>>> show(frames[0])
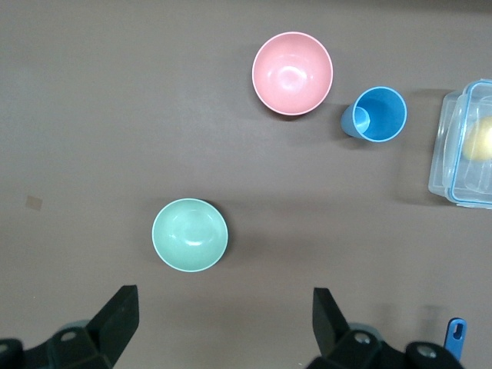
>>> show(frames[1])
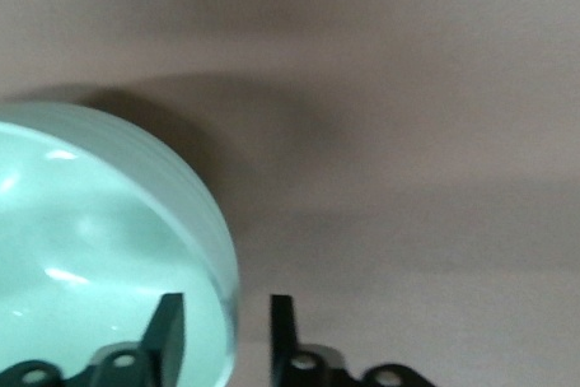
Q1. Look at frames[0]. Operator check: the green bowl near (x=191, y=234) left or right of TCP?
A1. Left.

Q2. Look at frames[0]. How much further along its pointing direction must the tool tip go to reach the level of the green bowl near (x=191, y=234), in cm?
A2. 41cm.

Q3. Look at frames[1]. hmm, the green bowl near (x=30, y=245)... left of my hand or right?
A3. Left.

